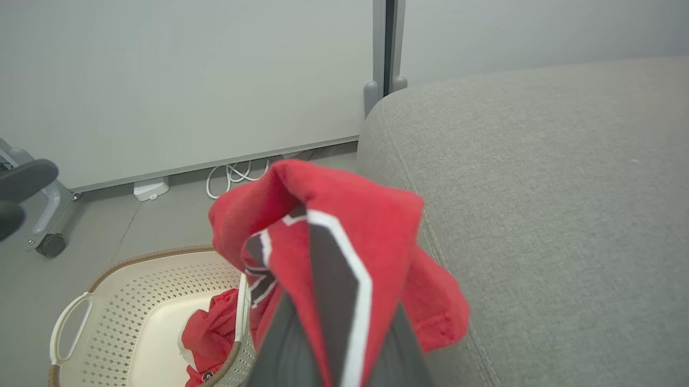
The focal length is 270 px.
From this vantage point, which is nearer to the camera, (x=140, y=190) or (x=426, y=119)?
(x=426, y=119)

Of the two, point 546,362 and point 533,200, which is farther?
point 533,200

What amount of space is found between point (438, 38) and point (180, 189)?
2.788ft

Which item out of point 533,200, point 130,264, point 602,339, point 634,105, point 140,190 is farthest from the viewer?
point 140,190

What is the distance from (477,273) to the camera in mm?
209

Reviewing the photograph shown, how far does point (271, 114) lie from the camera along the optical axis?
2.290ft

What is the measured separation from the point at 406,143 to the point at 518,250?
0.177m

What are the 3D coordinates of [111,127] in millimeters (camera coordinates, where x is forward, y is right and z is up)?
(643, -581, 161)

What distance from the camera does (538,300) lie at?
182 mm

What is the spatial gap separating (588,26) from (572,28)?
4.8 cm

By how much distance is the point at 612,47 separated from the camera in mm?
707

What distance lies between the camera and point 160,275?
50.1 cm

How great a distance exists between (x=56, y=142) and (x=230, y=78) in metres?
0.494

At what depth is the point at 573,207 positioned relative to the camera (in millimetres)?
221

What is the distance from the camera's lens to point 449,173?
10.94 inches

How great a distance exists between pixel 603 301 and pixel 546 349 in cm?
5.5

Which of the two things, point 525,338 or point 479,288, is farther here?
point 479,288

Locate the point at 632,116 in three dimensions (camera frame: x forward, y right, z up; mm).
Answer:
(292, 344, 89)

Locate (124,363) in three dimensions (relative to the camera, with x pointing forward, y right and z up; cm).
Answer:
(46.1, -40.2, -31.7)

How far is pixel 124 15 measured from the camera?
48.9 cm

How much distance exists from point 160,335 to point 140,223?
1.191 ft

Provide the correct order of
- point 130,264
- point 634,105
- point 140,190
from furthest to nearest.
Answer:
point 140,190, point 130,264, point 634,105

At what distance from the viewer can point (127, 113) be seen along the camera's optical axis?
0.624m
